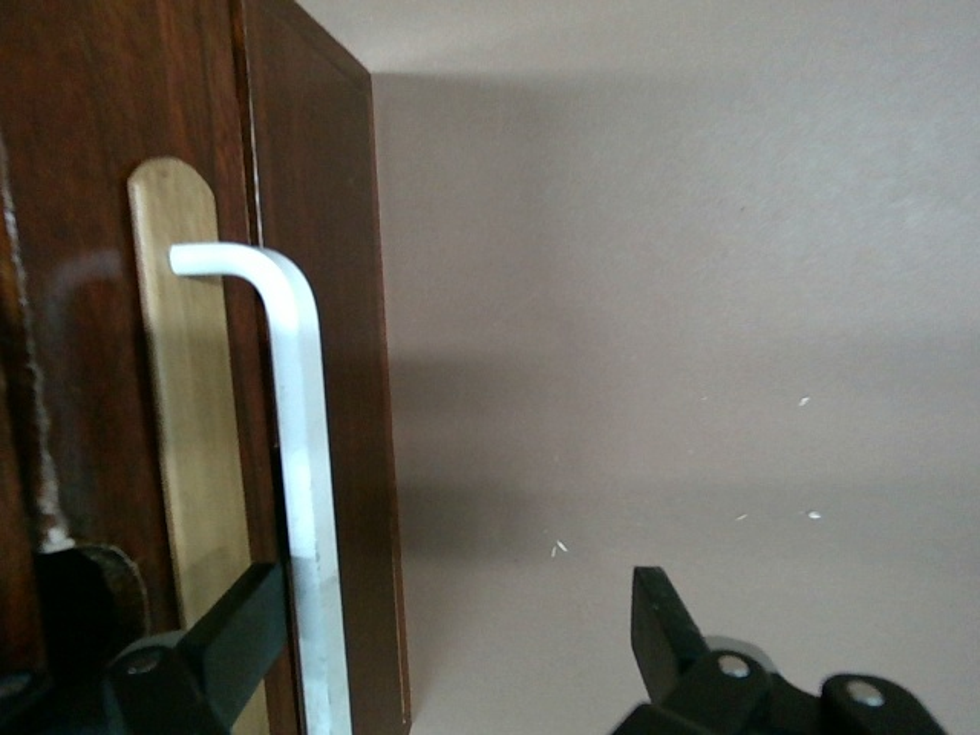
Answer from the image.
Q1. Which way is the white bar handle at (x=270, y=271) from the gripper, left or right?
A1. Easy: left.

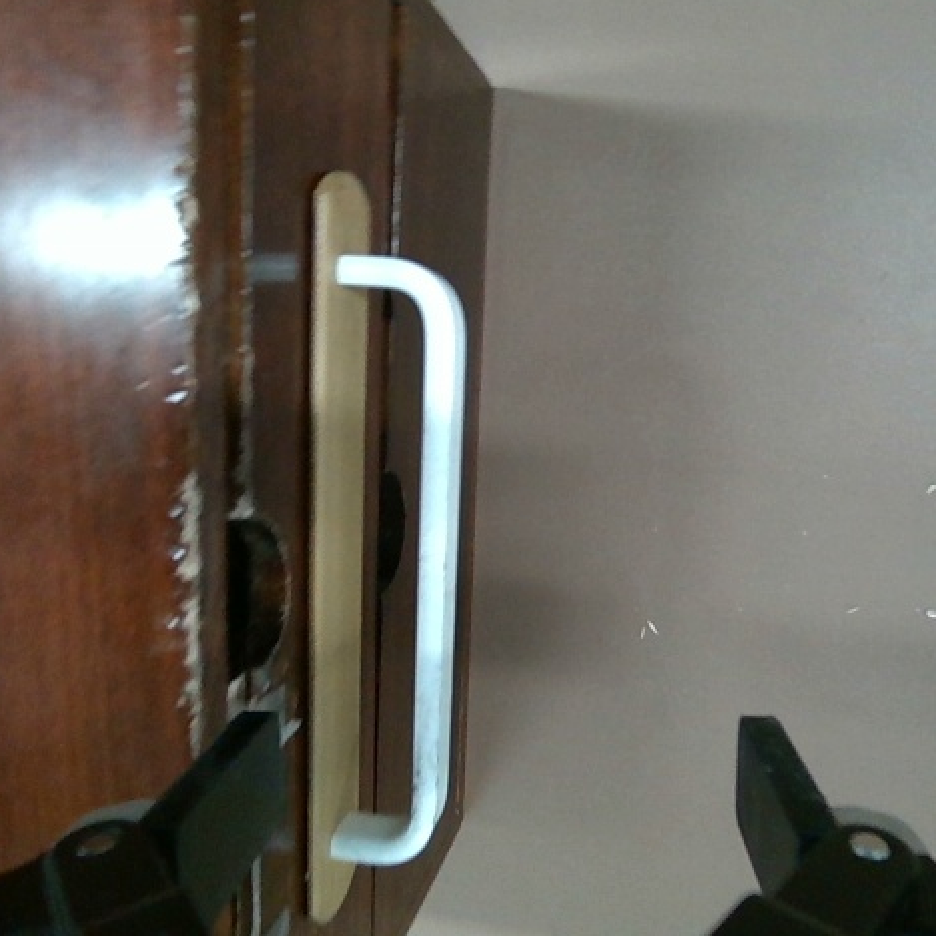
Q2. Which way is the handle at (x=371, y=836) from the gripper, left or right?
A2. Easy: left.

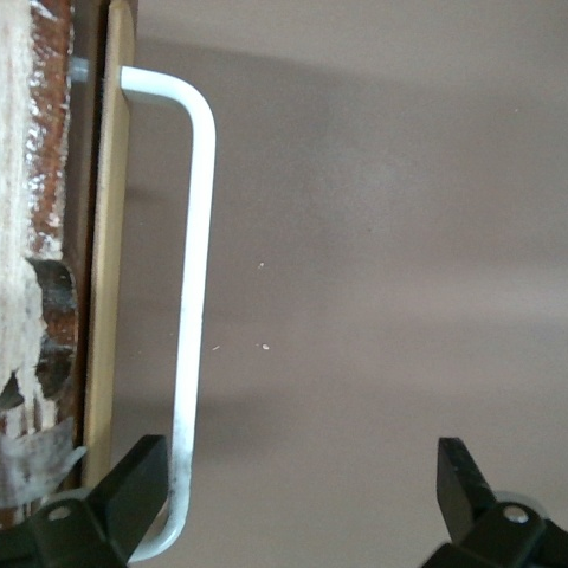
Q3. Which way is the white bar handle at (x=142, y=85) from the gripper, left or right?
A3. Easy: left.

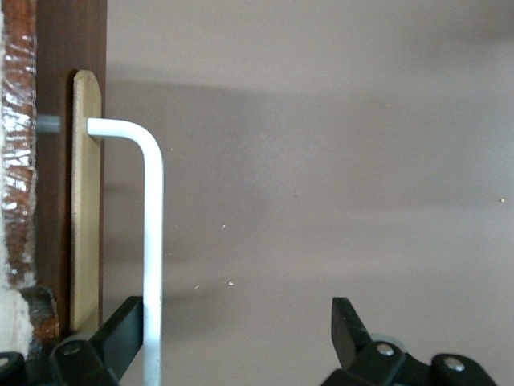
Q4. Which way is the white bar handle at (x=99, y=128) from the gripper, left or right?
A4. Easy: left.

